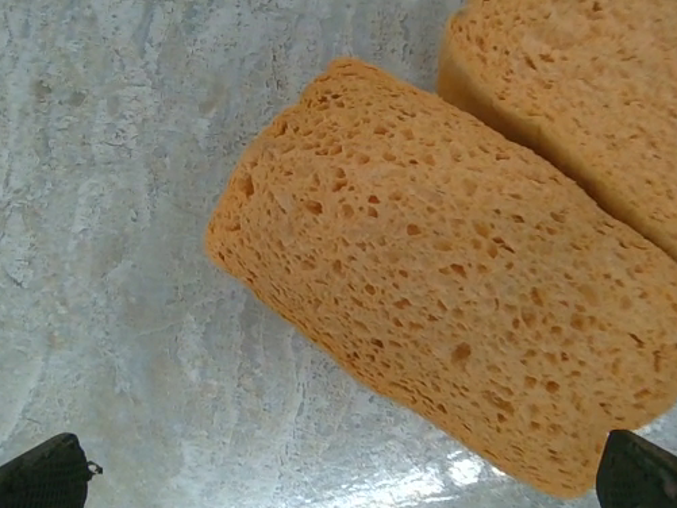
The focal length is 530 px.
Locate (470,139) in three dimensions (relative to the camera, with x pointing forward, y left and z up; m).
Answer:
(0.121, -0.030, 0.026)

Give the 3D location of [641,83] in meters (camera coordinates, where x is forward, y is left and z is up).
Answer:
(0.116, -0.066, 0.037)

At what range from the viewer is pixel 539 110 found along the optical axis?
0.12 metres

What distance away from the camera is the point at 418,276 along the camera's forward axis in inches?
4.85

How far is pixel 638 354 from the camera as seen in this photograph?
11.5 cm

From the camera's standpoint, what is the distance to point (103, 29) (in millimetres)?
170

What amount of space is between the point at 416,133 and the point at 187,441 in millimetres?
120

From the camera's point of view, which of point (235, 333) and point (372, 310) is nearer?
point (372, 310)

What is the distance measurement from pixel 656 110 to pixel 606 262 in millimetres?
35

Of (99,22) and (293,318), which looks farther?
(99,22)

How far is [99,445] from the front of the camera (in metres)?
0.17

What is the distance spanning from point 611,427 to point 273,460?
0.320 ft

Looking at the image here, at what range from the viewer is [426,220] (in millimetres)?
122

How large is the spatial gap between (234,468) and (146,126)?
113 millimetres

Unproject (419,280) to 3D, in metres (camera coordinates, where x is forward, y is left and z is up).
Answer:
(0.123, -0.019, -0.006)

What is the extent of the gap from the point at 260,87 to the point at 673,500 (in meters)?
0.14

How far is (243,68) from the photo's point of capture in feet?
0.54

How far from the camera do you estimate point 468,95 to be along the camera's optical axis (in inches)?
5.00

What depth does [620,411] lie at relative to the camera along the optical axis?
11.6cm

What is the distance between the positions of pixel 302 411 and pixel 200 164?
3.28 inches
